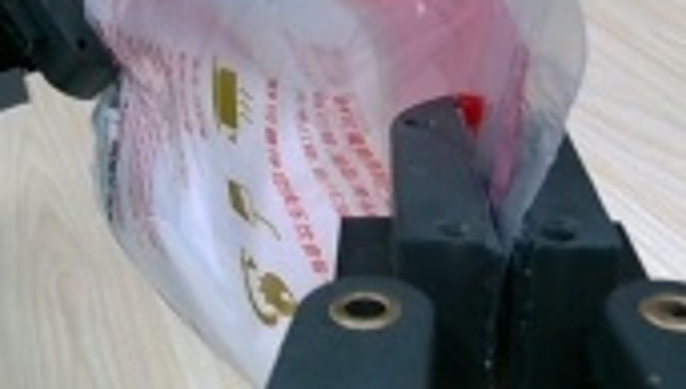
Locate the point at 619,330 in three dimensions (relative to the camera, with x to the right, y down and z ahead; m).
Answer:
(0.022, 0.011, 0.070)

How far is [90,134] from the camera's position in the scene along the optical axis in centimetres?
50.5

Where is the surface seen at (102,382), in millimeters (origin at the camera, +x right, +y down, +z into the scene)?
(-97, 76, 369)

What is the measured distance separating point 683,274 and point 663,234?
2.5 cm

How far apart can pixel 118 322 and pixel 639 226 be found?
0.233 meters

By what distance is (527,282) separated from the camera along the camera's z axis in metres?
0.080

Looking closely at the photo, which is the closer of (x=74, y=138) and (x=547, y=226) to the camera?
(x=547, y=226)

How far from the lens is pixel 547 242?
8.0cm

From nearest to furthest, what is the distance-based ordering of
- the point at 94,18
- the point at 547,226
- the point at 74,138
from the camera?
1. the point at 547,226
2. the point at 94,18
3. the point at 74,138

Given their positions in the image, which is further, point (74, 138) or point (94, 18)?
point (74, 138)

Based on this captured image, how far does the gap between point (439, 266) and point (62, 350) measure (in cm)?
33.6

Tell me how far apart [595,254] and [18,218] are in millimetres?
426

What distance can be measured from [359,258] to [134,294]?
1.083 feet

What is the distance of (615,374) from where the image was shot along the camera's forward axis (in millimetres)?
70

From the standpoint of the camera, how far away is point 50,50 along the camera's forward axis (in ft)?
0.737

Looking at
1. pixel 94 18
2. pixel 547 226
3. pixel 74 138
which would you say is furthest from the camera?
pixel 74 138

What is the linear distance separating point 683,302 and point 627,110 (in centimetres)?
39.5

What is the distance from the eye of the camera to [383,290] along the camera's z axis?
75mm

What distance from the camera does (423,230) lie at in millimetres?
82

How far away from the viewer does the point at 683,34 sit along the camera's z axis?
0.488m

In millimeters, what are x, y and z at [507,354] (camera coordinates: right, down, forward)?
(16, 15, 85)

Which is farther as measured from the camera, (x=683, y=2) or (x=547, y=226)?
(x=683, y=2)

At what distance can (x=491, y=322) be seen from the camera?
0.272 ft
